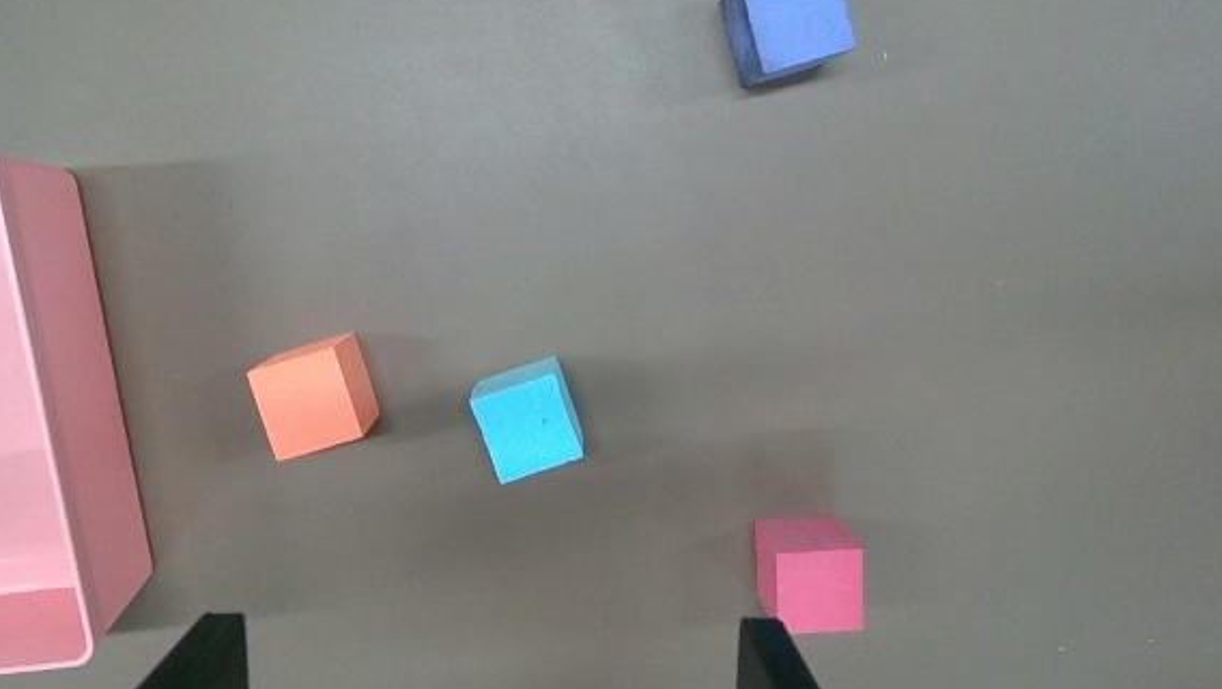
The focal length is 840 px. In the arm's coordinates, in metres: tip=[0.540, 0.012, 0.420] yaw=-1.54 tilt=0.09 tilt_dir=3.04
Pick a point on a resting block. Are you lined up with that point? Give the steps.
Resting block: at (788, 22)
Going straight down, the gripper lands at: (540, 306)
Error right in the picture ≈ 0.153 m
Error up in the picture ≈ 0.176 m
Picture right, in the arm's axes = (cos(yaw), sin(yaw)) = (cos(-1.54), sin(-1.54)) = (0.031, -1.000)
Picture up, in the arm's axes = (-sin(yaw), cos(yaw)) = (1.000, 0.031)
Move = error right · picture right + error up · picture up = 0.153 · (0.031, -1.000) + 0.176 · (1.000, 0.031) = (0.181, -0.148) m
New position = tip + move = (0.540, 0.012) + (0.181, -0.148) = (0.721, -0.136) m
Length of the move = √(0.181² + (-0.148)²) = 0.234 m
Lined up (within 0.02 m)? 0.234 ≥ 0.02, so no
